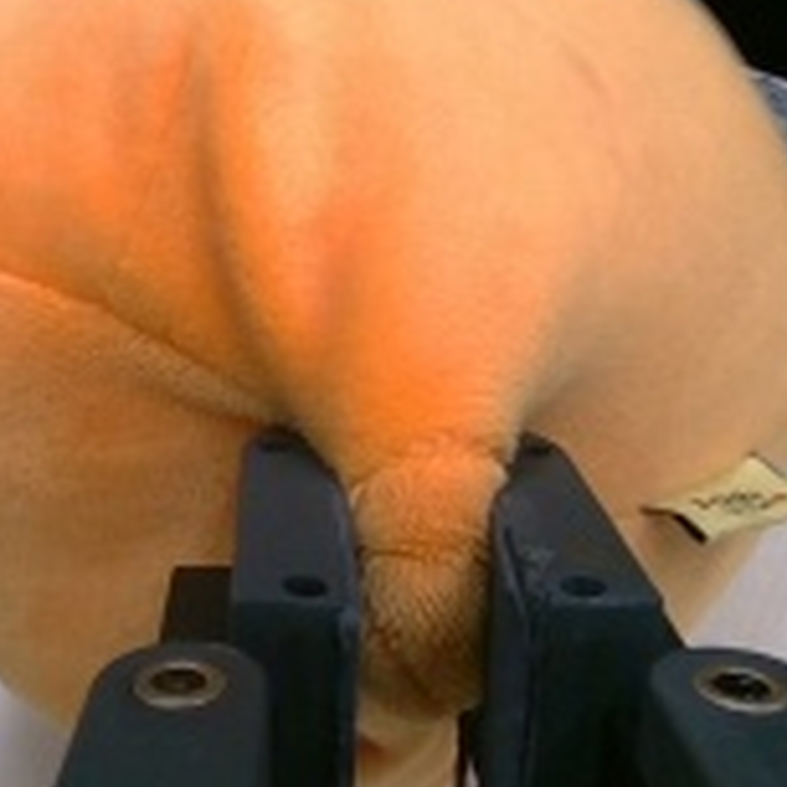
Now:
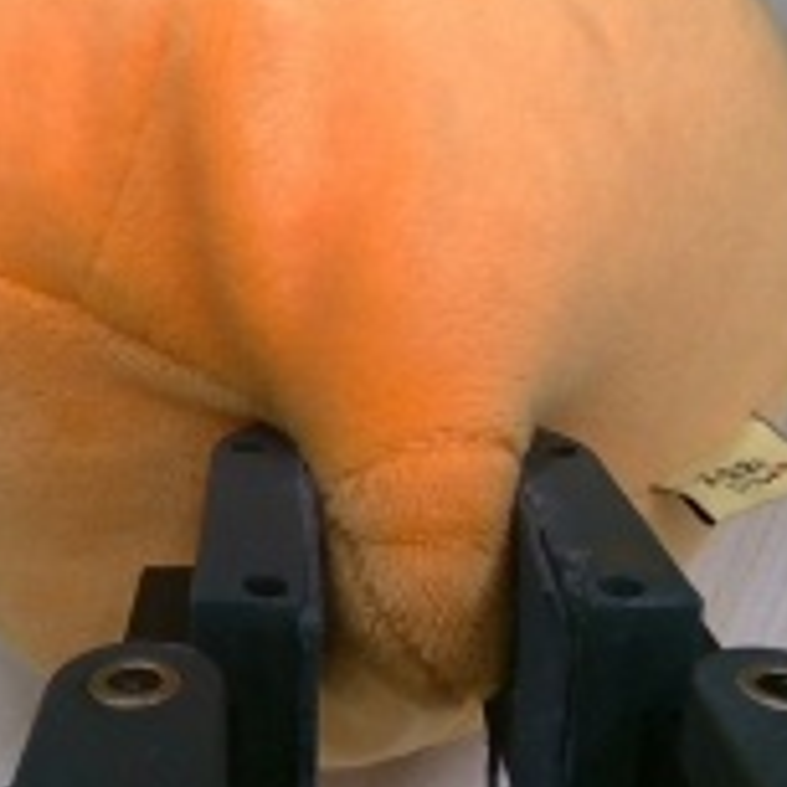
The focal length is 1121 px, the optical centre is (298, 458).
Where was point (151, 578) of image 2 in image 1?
on the gripper
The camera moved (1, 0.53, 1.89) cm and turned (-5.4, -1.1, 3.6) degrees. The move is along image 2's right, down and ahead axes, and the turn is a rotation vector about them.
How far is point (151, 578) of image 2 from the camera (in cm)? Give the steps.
In image 1: it moves with the camera, so can't triangulate
Depth by eye: about 9.1 cm
